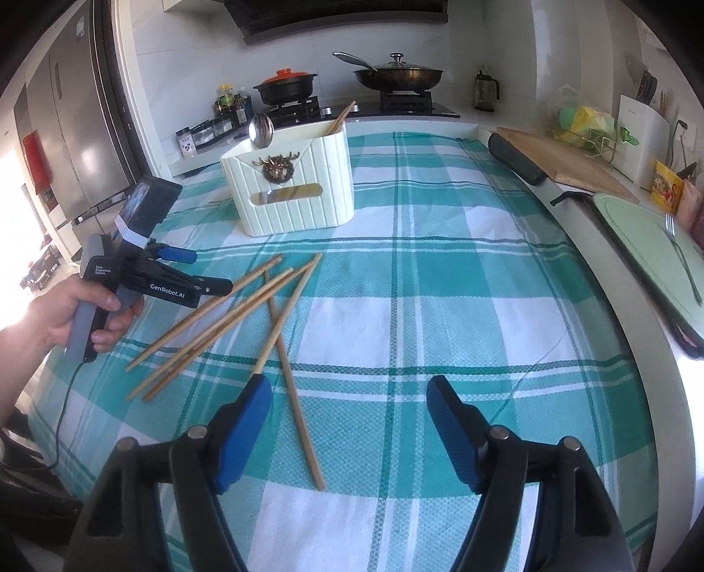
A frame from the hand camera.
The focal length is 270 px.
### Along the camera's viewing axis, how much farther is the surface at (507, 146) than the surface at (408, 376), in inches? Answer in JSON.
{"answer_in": 8.6}

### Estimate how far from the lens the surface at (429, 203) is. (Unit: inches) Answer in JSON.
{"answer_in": 14.3}

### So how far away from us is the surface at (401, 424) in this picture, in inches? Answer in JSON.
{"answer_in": 6.8}

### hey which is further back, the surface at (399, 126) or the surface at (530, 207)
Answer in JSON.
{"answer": "surface at (399, 126)"}

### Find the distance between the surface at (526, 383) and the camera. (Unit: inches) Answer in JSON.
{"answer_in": 6.9}

